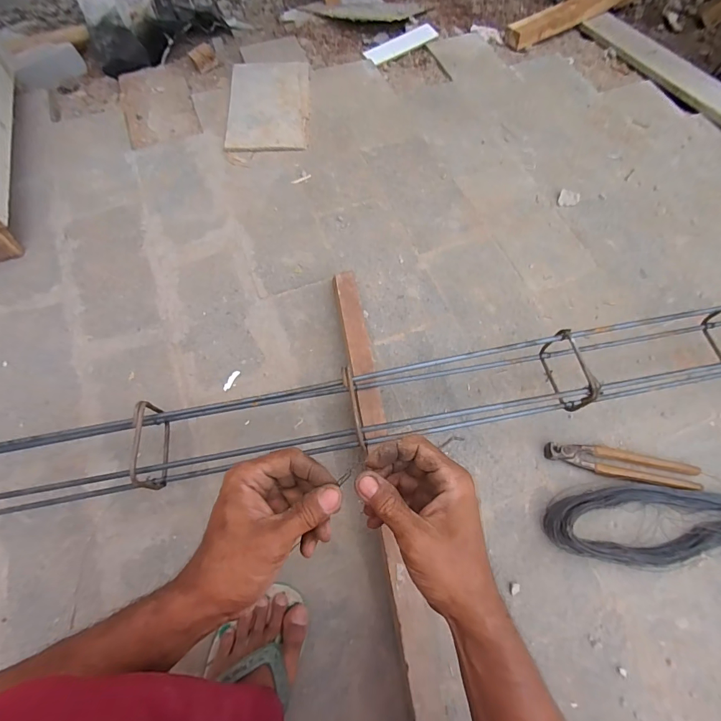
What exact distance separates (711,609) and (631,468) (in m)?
0.189

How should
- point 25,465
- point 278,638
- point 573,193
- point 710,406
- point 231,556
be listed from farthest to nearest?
point 573,193
point 710,406
point 25,465
point 278,638
point 231,556

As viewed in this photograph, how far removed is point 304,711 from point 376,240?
70.8 centimetres

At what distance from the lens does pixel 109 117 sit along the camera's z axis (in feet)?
2.833

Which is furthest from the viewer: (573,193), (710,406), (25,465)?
(573,193)

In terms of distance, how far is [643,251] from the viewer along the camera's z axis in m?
0.721

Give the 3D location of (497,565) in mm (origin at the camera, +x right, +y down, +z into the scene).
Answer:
(186, 279, 523)

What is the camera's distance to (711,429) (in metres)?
0.591

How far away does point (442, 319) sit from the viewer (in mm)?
666

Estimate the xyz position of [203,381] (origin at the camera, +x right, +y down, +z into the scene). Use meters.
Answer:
(-0.250, 0.034, 0.612)

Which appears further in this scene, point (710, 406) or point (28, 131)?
point (28, 131)

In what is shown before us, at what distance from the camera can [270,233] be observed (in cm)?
72.8

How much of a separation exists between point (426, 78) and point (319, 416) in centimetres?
88.2

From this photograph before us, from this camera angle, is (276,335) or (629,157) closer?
(276,335)

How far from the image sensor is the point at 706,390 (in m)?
0.606

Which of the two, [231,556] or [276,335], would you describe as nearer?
[231,556]

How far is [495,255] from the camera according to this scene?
0.717 m

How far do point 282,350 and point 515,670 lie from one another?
49.8 cm

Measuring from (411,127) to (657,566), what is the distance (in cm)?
89.3

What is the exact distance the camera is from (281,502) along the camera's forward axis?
0.330 meters

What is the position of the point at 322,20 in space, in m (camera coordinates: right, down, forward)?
(-0.105, -0.950, 1.075)

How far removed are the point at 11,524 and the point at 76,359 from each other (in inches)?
9.62

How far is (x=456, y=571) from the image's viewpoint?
27.4 centimetres
